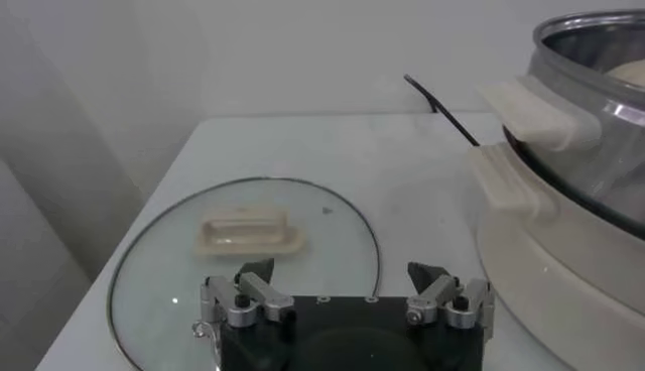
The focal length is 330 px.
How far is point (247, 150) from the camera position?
20.73 inches

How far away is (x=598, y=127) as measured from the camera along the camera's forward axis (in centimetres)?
18.6

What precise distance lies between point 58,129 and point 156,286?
0.504 m

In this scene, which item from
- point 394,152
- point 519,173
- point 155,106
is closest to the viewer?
point 519,173

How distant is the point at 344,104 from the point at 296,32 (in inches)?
5.85

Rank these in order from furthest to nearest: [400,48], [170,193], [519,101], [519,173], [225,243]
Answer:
[400,48] → [170,193] → [225,243] → [519,173] → [519,101]

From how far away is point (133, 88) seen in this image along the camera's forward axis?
586 mm

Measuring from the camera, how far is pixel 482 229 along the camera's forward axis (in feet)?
1.150

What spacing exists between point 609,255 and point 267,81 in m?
0.526

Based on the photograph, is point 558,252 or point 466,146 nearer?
point 558,252

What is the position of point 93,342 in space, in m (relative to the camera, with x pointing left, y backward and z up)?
(0.202, -0.286, -0.135)

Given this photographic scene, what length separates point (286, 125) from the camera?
59.2 cm

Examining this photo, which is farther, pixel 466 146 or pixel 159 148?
pixel 159 148

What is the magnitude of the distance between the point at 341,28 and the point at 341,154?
210 millimetres

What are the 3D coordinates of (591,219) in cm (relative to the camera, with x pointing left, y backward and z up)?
(-16.2, -20.0, -2.0)

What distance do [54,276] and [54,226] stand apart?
218 mm

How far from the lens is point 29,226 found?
1.858 feet

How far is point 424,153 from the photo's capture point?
0.512 m

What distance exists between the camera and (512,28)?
54.8 cm

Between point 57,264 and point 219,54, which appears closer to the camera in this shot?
point 219,54

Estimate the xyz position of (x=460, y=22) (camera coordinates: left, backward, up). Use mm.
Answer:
(-222, -539, 268)

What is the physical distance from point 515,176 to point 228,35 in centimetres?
48.5

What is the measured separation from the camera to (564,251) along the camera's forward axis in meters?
0.229
